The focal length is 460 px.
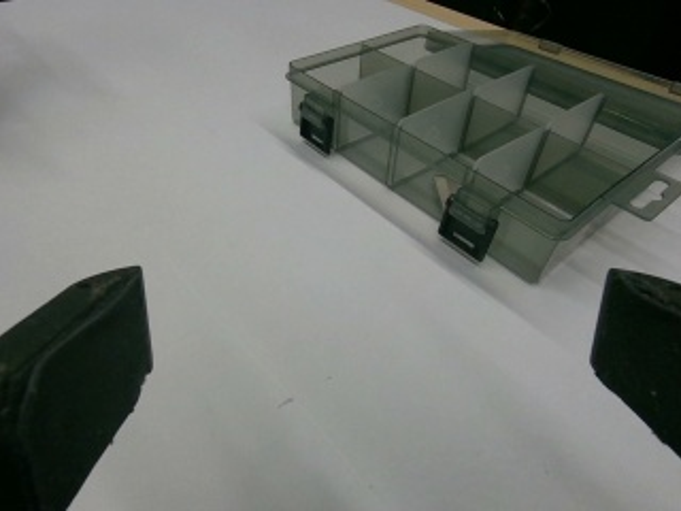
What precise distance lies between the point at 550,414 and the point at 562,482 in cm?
2.5

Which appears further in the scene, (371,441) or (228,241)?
(228,241)

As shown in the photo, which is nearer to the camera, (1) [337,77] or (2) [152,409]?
(2) [152,409]

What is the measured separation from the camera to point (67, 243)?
0.225 meters

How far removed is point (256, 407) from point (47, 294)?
0.111 metres

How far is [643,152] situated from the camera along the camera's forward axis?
0.905 feet

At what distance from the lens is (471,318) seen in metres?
0.206

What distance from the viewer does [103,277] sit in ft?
0.263

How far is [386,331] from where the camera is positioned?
0.199 metres

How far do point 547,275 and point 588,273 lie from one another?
0.021 metres

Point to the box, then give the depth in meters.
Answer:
[501, 150], 0.223 meters

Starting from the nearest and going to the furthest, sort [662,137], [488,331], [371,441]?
1. [371,441]
2. [488,331]
3. [662,137]

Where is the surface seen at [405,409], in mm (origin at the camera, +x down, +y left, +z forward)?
(58, -24, 174)

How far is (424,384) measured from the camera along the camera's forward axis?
0.596 ft

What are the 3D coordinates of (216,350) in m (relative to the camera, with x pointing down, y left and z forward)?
(0.039, 0.051, 0.187)

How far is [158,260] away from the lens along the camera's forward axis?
221mm

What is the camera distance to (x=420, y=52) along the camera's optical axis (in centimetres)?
35.2

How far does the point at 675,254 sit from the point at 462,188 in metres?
0.124
